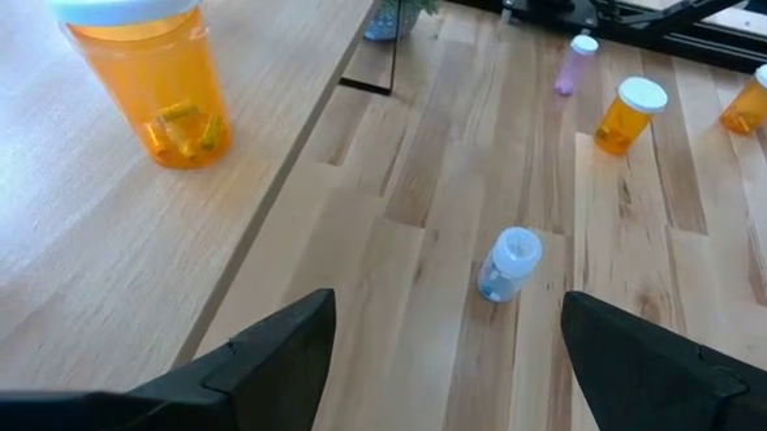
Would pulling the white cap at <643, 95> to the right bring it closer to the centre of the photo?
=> no
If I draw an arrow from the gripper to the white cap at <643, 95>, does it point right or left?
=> right
